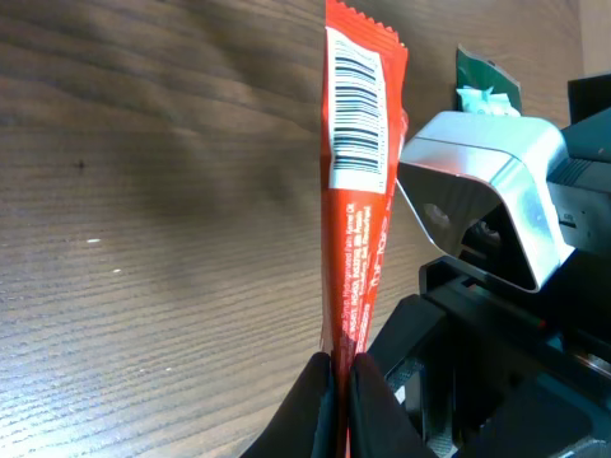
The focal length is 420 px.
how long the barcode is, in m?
0.029
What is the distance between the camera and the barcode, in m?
0.082
